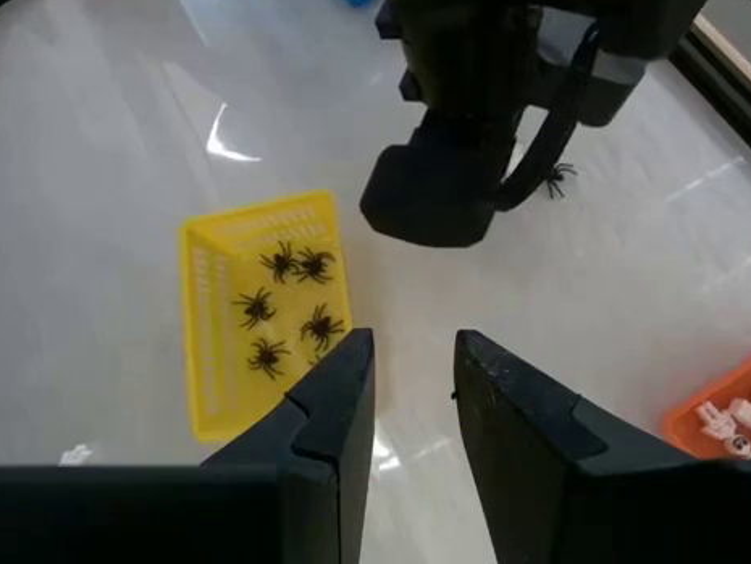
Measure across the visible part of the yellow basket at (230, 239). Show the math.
Real size ~ 11.3 cm
Edge pixels: (186, 326), (347, 306)
Size in the image = sqrt((347 - 186)**2 + (326 - 306)**2) = 162 px
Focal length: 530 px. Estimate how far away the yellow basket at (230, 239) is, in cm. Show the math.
Distance = focal length * real size / size in the image = 530 * 11.3 / 162 = 37.0 cm
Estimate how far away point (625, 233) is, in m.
0.37
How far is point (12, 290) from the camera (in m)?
0.45
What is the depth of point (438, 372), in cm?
36.9
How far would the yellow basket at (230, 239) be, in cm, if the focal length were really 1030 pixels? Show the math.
Distance = focal length * real size / size in the image = 1030 * 11.3 / 162 = 71.8 cm
